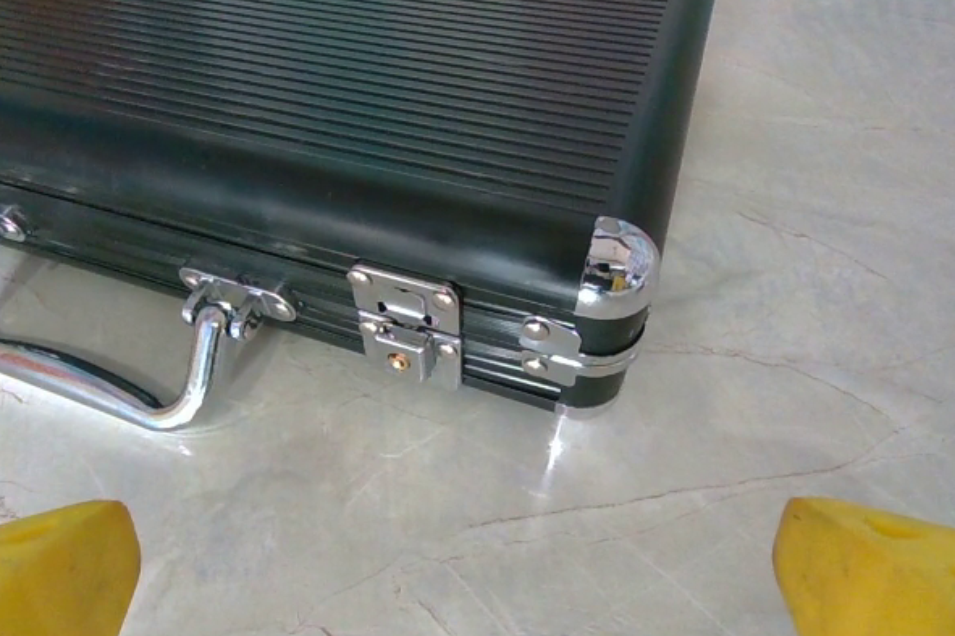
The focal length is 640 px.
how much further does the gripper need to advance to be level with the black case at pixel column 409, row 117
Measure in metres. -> 0.092 metres
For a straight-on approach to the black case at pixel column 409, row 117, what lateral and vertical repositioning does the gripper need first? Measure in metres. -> left 0.010 metres / up 0.044 metres
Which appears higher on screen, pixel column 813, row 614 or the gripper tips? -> the gripper tips
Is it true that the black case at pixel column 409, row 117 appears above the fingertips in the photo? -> yes
